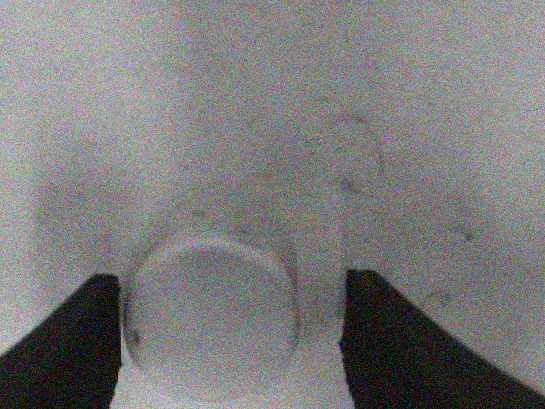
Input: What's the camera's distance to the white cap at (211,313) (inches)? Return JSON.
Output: {"answer_in": 4.4}
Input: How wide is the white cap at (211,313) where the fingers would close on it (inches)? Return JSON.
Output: {"answer_in": 1.5}
